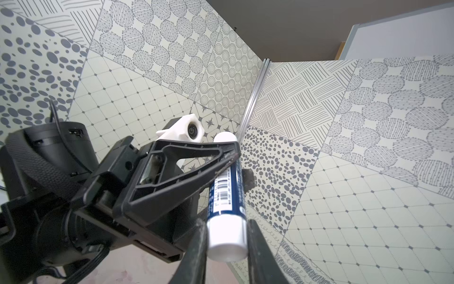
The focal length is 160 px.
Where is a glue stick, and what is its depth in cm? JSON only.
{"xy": [226, 224], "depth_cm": 8.5}
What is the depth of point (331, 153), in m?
0.558
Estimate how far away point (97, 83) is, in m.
0.473
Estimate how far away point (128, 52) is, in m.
0.495
